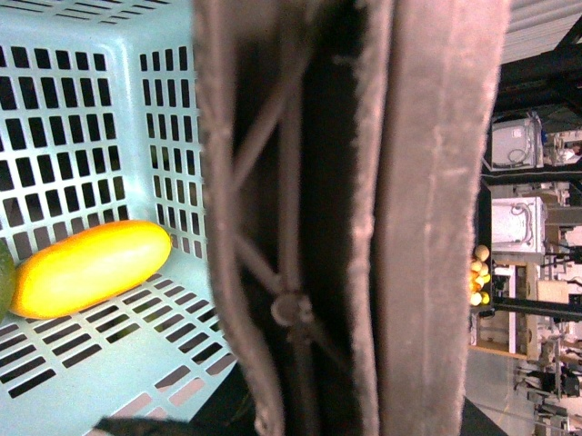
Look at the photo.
Prompt: Going by depth from the camera, is point x=44, y=262 the nearer one relative to point x=76, y=217? Yes or no?
Response: Yes

Prompt: Need depth of point x=103, y=87 from the camera. [millimeters] Just the number.
Response: 291

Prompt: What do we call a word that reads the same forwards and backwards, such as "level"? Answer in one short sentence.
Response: It is called a palindrome.

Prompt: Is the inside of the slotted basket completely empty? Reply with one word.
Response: No

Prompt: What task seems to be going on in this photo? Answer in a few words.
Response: Picking or placing produce in a basket

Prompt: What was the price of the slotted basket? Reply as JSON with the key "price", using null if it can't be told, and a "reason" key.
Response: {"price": null, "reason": "The photo can't show what the basket cost."}

Prompt: Looking at this photo, would you say point x=145, y=112 is nearer to the camera than point x=58, y=341? Yes or no?
Response: No

Prompt: Compute the depth difference, the spot at x=91, y=269 minus point x=548, y=358. [millimeters] Just the number.
Response: 199

